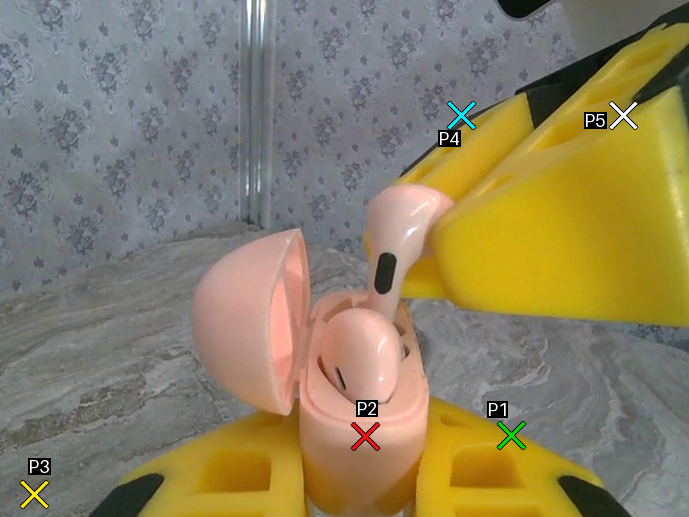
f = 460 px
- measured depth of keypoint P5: 6 centimetres.
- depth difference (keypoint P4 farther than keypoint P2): 57 centimetres.
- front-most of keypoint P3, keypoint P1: Keypoint P1.
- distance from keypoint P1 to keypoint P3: 33 centimetres.
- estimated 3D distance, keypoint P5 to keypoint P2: 6 centimetres.
